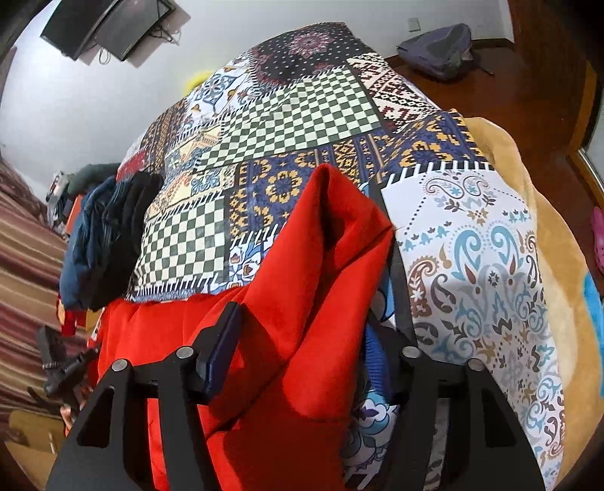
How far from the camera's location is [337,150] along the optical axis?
25.8 cm

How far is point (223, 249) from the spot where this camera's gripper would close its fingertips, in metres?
0.148

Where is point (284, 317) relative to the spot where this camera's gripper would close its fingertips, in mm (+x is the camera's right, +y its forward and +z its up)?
(-6, -25, 6)

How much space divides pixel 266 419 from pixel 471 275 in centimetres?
11.7

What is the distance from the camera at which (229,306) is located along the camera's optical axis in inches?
4.12

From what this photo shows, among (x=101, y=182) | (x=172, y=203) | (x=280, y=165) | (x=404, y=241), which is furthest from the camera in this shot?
(x=101, y=182)

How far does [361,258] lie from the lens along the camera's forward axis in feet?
0.364

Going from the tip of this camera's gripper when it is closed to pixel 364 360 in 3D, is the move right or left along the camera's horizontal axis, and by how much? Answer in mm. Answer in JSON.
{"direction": "right", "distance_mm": 31}

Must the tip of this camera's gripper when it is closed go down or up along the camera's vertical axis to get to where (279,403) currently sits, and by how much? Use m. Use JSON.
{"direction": "down", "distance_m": 0.032}

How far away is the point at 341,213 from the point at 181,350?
3.72 inches

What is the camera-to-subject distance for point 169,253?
10.62 inches

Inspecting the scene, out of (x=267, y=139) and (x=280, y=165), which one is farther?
(x=267, y=139)

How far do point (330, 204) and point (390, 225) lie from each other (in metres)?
0.037

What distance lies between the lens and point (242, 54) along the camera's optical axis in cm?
40.6

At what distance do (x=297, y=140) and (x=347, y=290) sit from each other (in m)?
0.252

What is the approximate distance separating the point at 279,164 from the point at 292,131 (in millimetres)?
80

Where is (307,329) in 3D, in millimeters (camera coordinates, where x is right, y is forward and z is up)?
(6, 105, -37)

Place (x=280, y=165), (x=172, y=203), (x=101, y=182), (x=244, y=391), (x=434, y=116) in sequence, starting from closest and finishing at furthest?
(x=244, y=391) → (x=434, y=116) → (x=280, y=165) → (x=172, y=203) → (x=101, y=182)

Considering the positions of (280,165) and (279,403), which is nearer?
(279,403)

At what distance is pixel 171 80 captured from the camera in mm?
883

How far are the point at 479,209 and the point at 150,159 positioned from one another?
636 mm

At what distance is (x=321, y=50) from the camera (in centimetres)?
33.9

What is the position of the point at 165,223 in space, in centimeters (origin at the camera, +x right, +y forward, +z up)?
(-18.1, 28.8, 3.7)

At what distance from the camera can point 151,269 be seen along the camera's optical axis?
27.6 centimetres

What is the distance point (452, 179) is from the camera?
11.8 cm

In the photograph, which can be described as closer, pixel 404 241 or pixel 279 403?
pixel 279 403

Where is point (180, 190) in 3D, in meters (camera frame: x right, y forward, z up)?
(-0.162, 0.295, 0.086)
